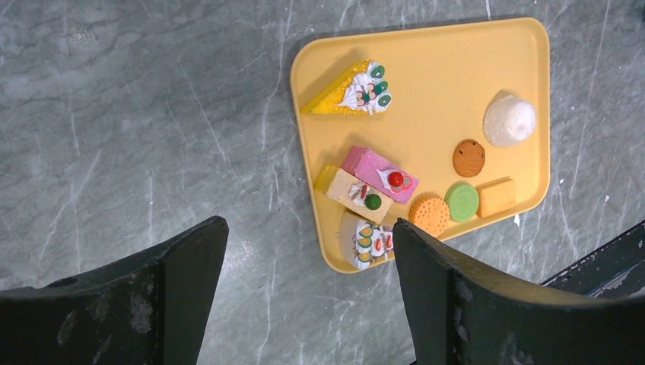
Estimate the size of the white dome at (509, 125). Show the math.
Physical span ≈ 5.7 cm
Edges: (509, 94), (509, 146)
Span in pixels = 146 − 94 = 52 px
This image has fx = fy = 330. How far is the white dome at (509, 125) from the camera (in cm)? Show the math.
Distance = focal length × physical span / span in pixels = 330 × 5.7 / 52 = 36.2 cm
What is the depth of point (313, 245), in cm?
32.5
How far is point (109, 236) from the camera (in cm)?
26.1
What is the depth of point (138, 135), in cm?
25.5
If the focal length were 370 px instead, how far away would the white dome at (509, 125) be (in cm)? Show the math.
Distance = focal length × physical span / span in pixels = 370 × 5.7 / 52 = 40.6 cm
